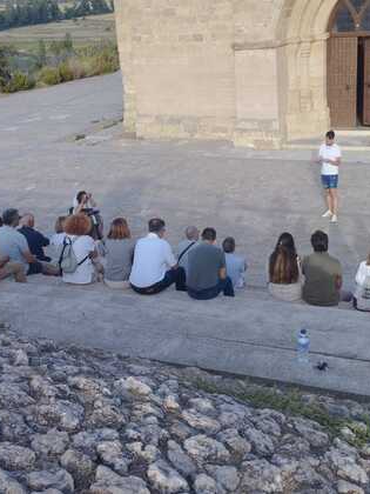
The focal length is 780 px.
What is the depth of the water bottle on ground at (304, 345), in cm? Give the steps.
Opposite edges: (303, 328), (303, 362)
Real size ≈ 25.2 cm
Size in the image = 362 − 328 = 34 px
Depth = focal length × real size ÷ size in the image = 780 × 25.2 ÷ 34 = 578.1 cm
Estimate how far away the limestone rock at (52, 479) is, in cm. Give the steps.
Opposite edges: (25, 480), (74, 480)
Real size ≈ 22.9 cm
Size in the image = 74 − 25 = 49 px
Depth = focal length × real size ÷ size in the image = 780 × 22.9 ÷ 49 = 364.5 cm
